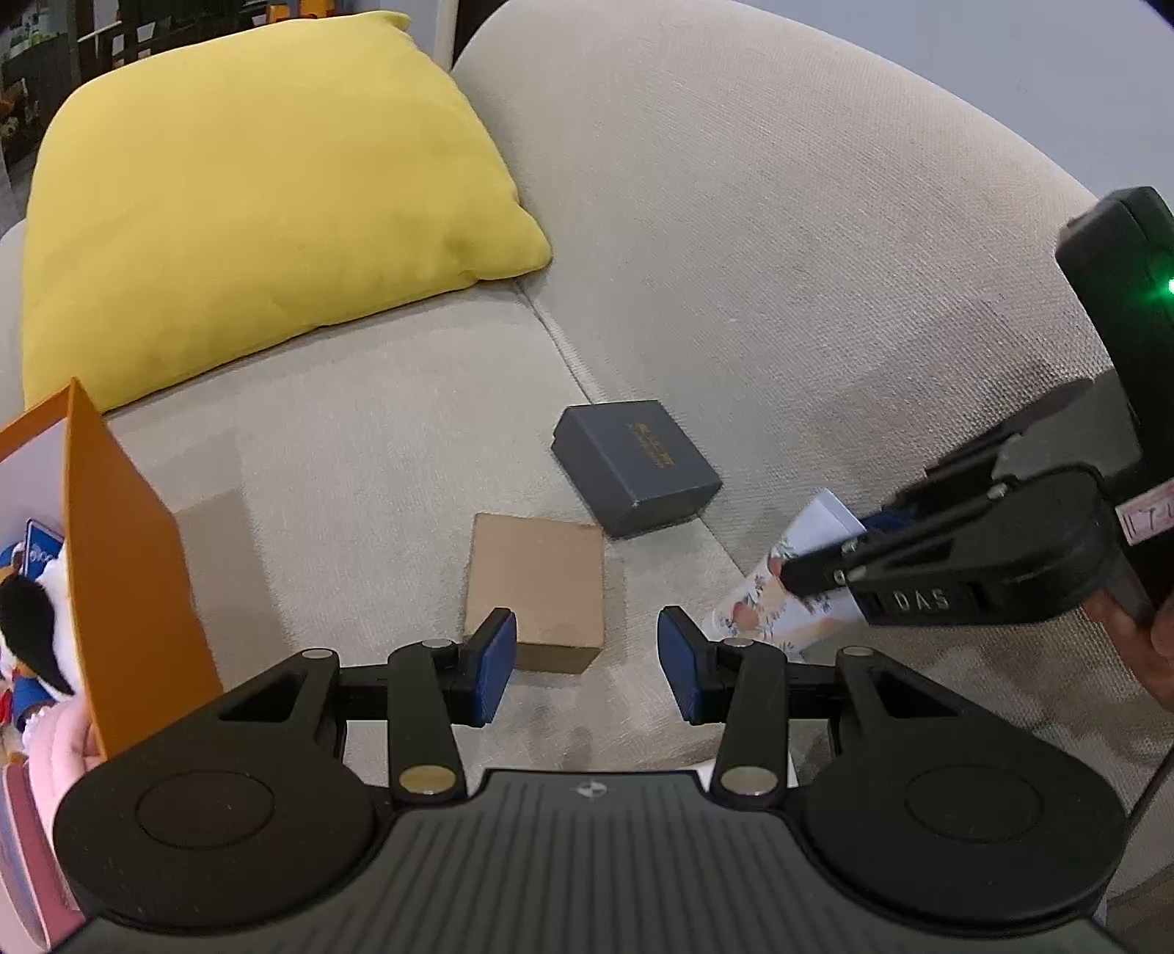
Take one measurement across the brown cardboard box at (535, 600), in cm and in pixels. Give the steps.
Physical size ≈ 6.9 cm
Endpoints: (530, 669), (543, 518)
Size in pixels = √((543 − 530)² + (669 − 518)²) = 152 px
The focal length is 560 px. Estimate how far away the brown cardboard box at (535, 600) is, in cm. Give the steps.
Distance from the camera = focal length × physical size ÷ size in pixels = 560 × 6.9 ÷ 152 = 25.4 cm
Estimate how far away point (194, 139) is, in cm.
28.9
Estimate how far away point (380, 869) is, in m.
0.045
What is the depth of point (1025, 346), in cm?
19.2
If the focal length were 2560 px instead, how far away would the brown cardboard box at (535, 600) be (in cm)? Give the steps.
Distance from the camera = focal length × physical size ÷ size in pixels = 2560 × 6.9 ÷ 152 = 116.2 cm
